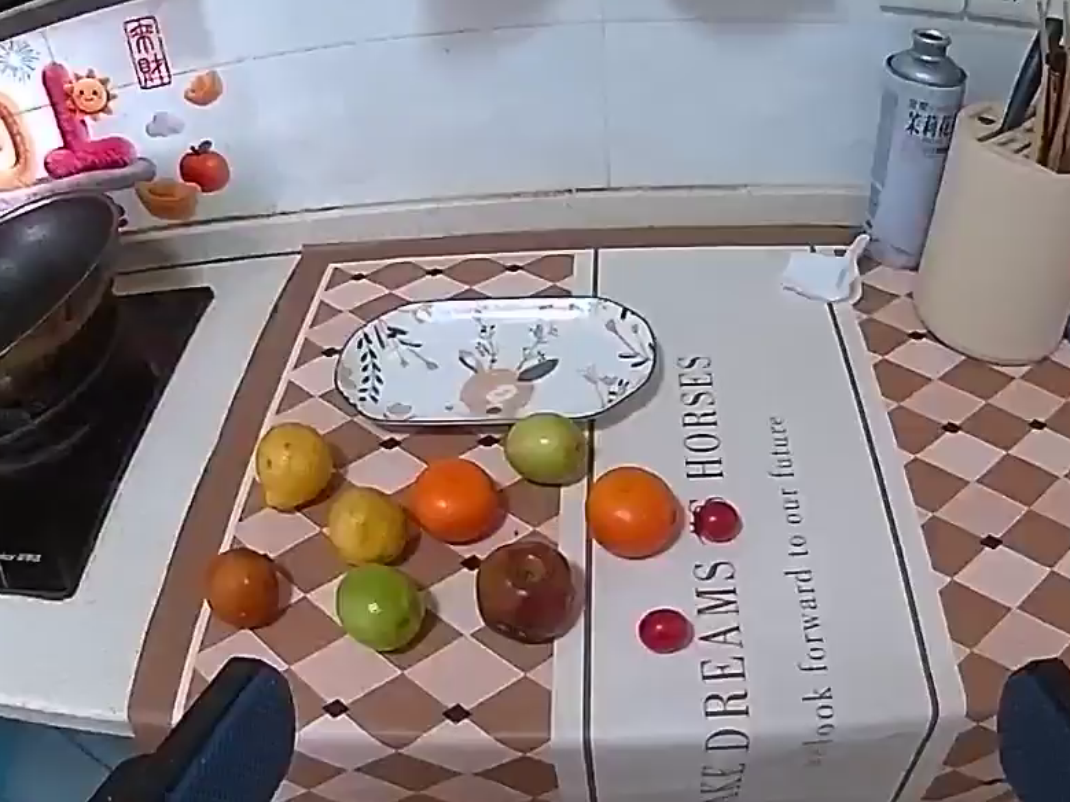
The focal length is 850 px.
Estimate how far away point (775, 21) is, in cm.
73.3
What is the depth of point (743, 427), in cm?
68.2
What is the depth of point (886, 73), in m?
0.723
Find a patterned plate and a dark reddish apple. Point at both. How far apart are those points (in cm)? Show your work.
Patterned plate: pixel (502, 359), depth ~ 73.3 cm
Dark reddish apple: pixel (525, 592), depth ~ 52.0 cm
Difference across the image ~ 16.9 cm
Depth difference = 73.3 - 52.0 = 21.3 cm
Total distance = sqrt(difference across the image**2 + depth difference**2) = sqrt(16.9**2 + 21.3**2) = 27.2 cm
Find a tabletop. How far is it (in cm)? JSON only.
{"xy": [1051, 534], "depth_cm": 59.9}
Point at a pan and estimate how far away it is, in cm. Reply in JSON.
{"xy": [0, 315], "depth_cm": 70.3}
